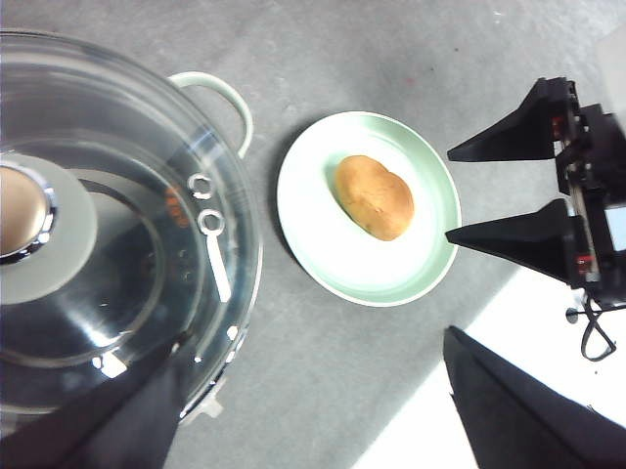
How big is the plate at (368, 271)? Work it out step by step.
Actual size ≈ 20.3 cm
Opposite edges: (297, 138), (439, 279)
Size in pixels = sqrt((439 - 297)^2 + (279 - 138)^2) = 200 px
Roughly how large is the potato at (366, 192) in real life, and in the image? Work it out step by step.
Actual size ≈ 8.8 cm
Opposite edges: (335, 170), (409, 222)
Size in pixels = sqrt((409 - 335)^2 + (222 - 170)^2) = 90 px
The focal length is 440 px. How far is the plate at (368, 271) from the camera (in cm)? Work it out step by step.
Distance = focal length * actual size / size in pixels = 440 * 20.3 / 200 = 44.7 cm
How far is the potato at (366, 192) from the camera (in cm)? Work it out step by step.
Distance = focal length * actual size / size in pixels = 440 * 8.8 / 90 = 43.0 cm
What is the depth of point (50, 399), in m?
0.292
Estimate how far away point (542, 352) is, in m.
0.502
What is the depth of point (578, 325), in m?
0.529
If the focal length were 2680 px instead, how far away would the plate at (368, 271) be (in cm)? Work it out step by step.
Distance = focal length * actual size / size in pixels = 2680 * 20.3 / 200 = 272.0 cm
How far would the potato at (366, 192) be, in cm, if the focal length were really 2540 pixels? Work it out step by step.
Distance = focal length * actual size / size in pixels = 2540 * 8.8 / 90 = 248.4 cm
